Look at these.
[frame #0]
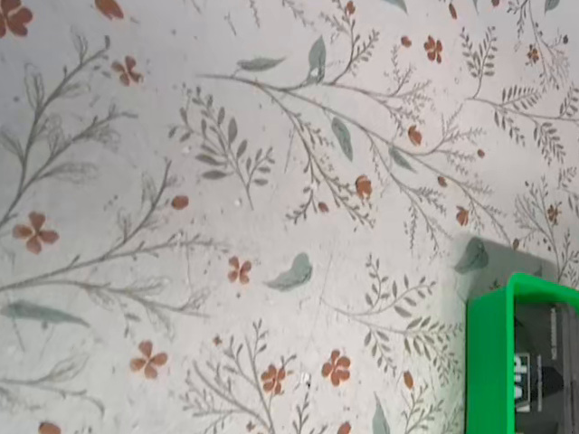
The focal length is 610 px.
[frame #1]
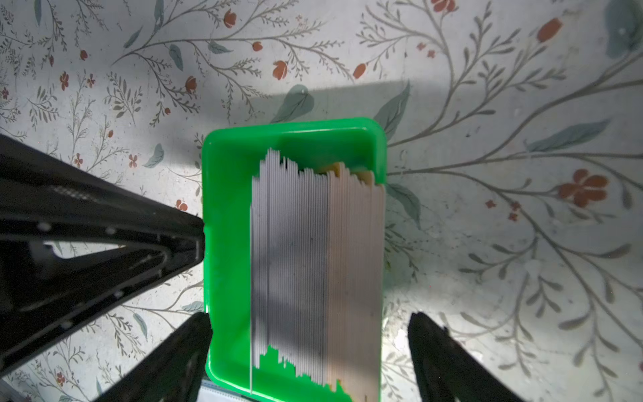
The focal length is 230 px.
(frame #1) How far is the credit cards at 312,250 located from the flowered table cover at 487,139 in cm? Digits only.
10.1
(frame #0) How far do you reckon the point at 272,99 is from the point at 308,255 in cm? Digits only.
7.5
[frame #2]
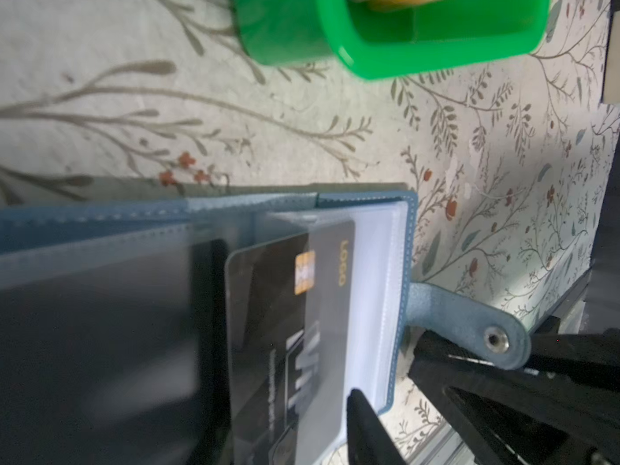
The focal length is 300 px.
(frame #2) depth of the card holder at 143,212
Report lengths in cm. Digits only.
6.8
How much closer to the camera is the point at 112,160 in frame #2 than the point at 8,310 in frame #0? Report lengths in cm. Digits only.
17.4
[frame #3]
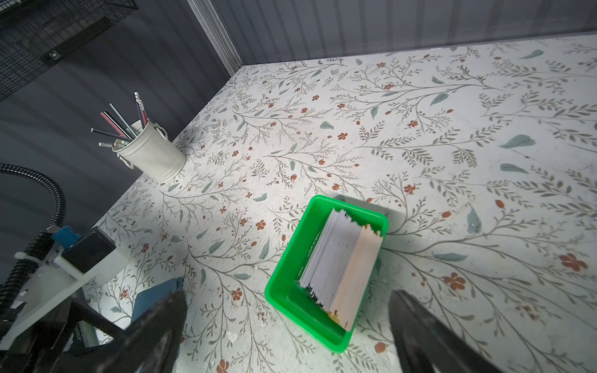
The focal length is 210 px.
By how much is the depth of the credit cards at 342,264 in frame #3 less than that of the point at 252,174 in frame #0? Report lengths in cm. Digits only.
9.4
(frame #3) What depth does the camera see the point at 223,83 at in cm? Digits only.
79.4
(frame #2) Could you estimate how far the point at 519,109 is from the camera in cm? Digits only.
20.1
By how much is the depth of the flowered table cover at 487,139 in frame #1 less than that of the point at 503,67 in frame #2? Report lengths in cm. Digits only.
6.4
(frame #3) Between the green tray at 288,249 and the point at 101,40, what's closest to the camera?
green tray at 288,249
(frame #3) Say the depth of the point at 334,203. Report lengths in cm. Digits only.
25.7
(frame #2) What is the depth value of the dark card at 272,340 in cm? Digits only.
8.3
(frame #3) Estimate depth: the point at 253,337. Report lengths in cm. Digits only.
24.6
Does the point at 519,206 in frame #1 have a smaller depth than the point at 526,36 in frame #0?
Yes
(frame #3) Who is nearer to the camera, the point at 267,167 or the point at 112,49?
point at 267,167
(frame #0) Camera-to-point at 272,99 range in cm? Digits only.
31.4
